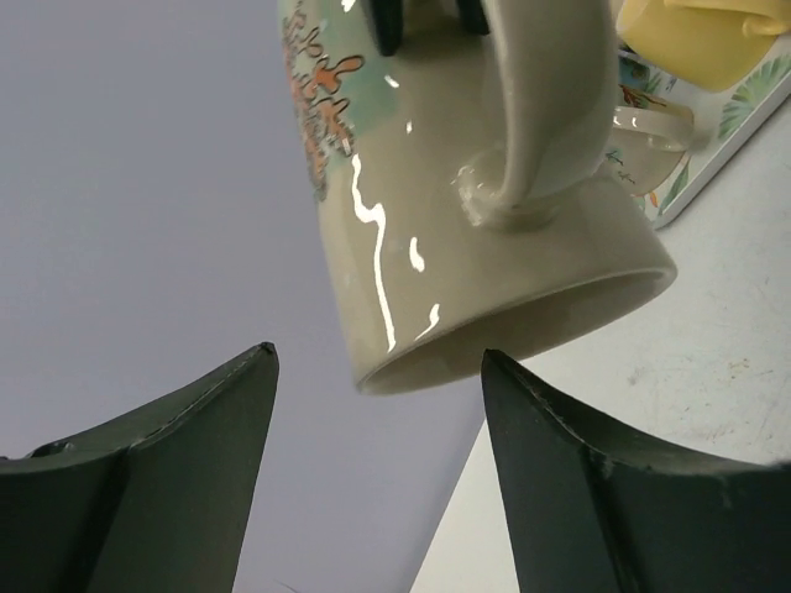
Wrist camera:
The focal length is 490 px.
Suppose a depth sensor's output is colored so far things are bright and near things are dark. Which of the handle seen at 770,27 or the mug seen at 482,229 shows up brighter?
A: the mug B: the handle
B: the handle

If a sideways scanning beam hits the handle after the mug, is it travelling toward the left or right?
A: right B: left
A: right

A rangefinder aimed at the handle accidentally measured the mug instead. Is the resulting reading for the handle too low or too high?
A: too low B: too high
A: too low

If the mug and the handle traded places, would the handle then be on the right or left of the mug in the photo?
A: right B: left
B: left

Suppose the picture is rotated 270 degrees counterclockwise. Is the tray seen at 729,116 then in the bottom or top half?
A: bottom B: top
A: bottom

